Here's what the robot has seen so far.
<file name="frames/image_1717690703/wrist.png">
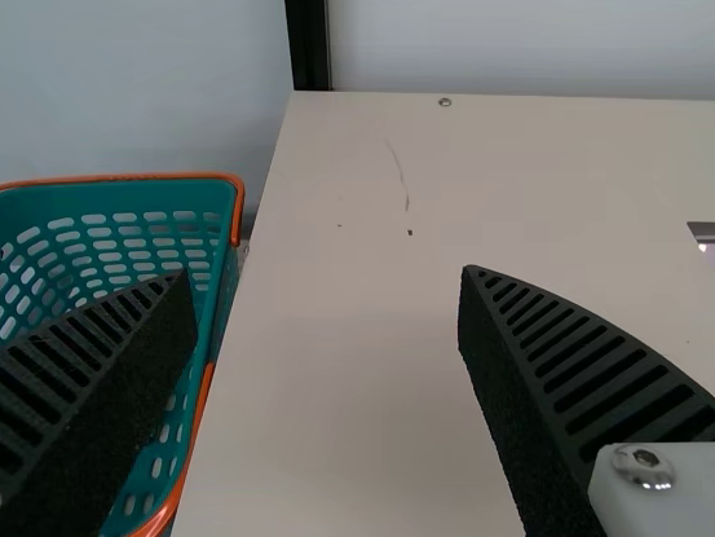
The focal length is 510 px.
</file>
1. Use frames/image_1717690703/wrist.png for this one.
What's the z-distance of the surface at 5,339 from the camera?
0.503 metres from the camera.
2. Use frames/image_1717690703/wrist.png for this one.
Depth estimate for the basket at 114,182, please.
0.544 metres.
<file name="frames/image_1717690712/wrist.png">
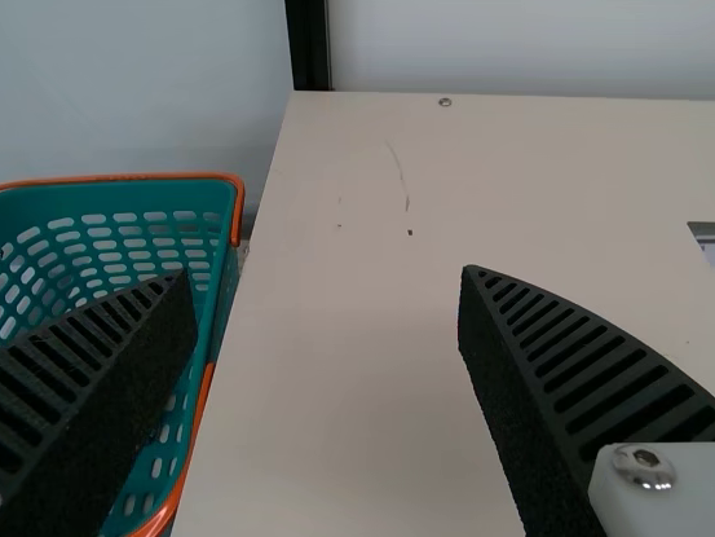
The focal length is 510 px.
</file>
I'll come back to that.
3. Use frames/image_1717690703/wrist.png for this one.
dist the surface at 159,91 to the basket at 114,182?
~0.151 metres
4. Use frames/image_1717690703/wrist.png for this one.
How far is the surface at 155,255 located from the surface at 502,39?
Approximately 0.472 metres.
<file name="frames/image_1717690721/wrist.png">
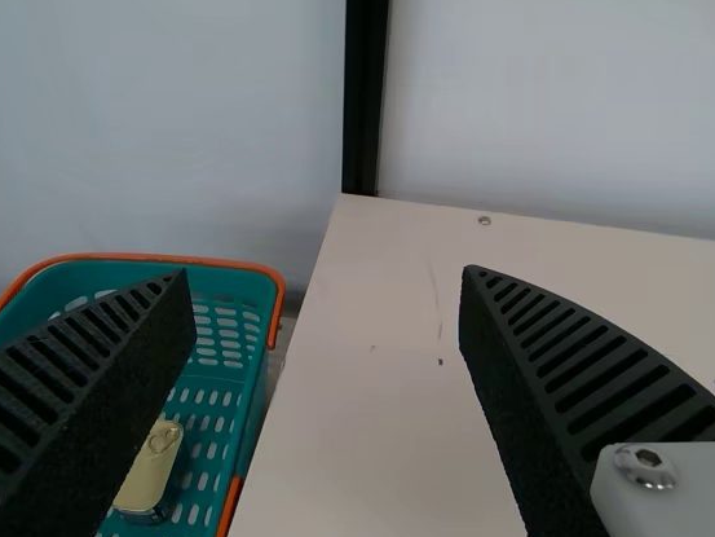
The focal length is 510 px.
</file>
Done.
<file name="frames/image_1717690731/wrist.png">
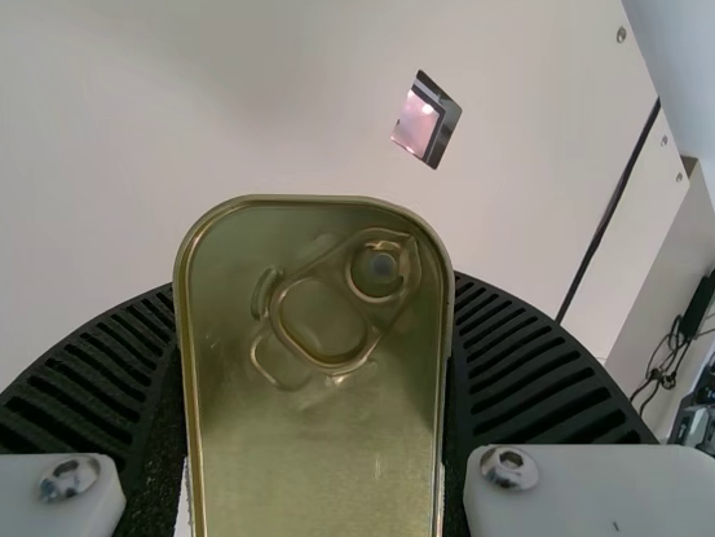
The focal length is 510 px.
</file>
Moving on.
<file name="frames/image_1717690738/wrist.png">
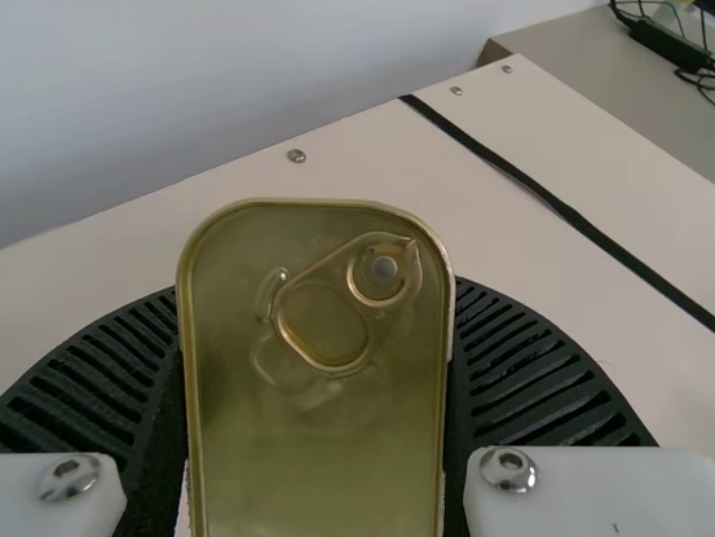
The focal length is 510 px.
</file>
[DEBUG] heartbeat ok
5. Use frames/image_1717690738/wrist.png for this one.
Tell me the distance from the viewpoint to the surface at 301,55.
Roughly 0.432 metres.
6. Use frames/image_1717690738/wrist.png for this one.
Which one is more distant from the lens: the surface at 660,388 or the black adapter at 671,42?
The black adapter at 671,42 is the farther one.
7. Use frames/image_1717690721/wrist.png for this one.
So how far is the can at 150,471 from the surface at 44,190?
Close to 0.446 metres.
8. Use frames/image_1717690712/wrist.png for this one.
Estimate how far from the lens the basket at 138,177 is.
Roughly 0.549 metres from the viewpoint.
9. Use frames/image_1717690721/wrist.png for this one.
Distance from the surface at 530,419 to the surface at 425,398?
That's roughly 0.312 metres.
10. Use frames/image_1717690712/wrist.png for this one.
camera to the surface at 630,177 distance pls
Looks like 0.449 metres.
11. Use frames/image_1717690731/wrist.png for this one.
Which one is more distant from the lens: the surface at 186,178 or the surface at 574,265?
The surface at 574,265, I'd say.
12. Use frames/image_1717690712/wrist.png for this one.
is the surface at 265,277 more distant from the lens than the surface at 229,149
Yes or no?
No
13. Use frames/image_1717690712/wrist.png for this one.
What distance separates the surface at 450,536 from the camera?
0.260 metres or so.
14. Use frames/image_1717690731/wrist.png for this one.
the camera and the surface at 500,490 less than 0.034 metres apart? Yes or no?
No
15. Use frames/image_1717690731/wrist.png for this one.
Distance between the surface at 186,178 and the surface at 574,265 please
~0.526 metres
